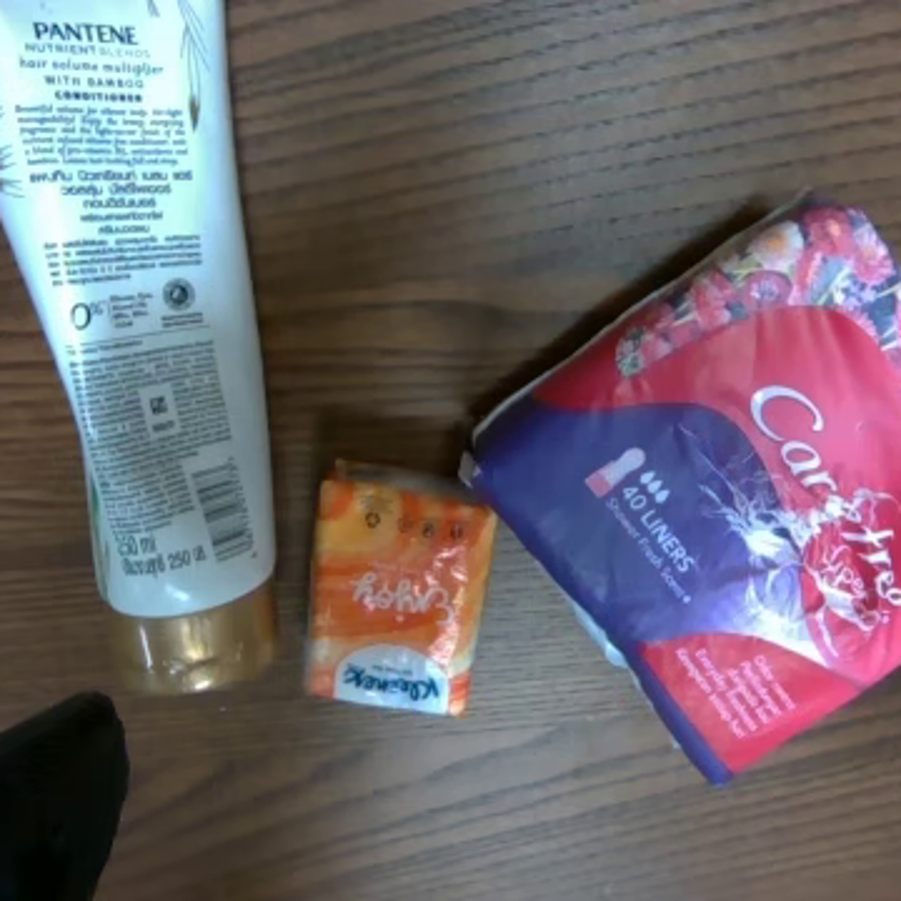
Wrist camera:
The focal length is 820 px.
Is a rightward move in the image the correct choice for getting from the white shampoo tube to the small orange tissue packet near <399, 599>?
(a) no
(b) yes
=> b
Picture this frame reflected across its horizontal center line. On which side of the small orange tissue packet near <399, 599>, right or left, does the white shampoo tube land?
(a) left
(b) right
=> a
